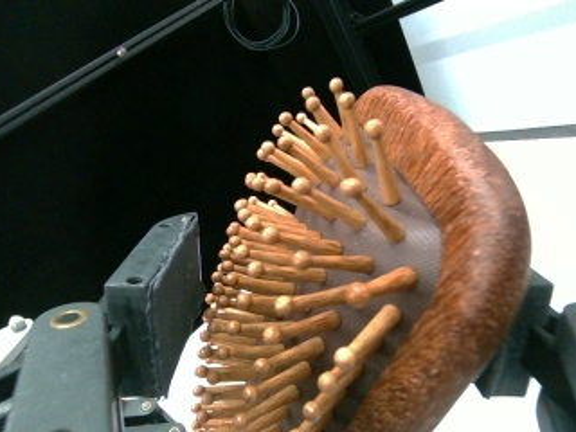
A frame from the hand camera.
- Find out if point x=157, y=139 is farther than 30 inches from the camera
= yes
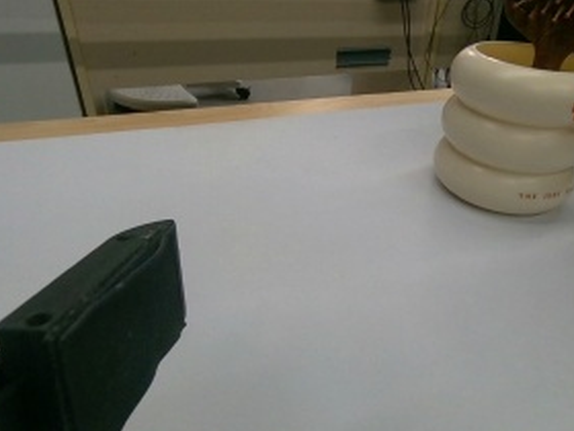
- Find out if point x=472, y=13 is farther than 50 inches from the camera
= yes
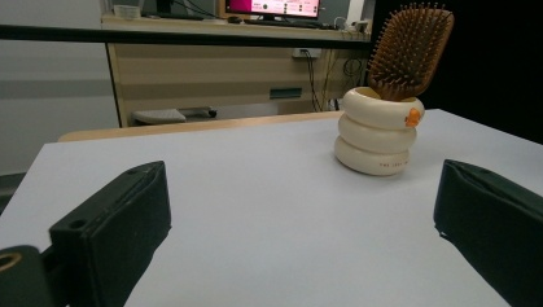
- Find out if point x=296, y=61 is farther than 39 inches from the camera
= yes
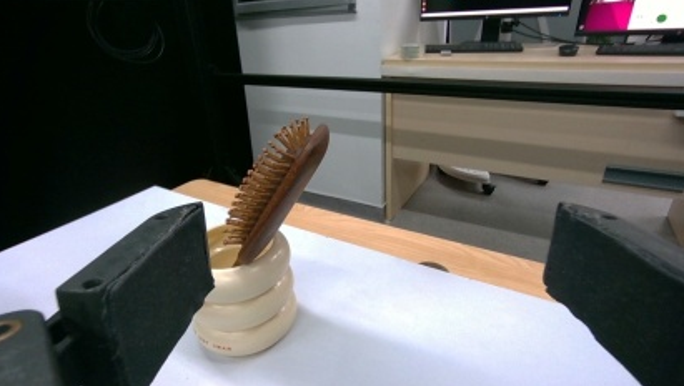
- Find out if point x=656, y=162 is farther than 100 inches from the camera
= no
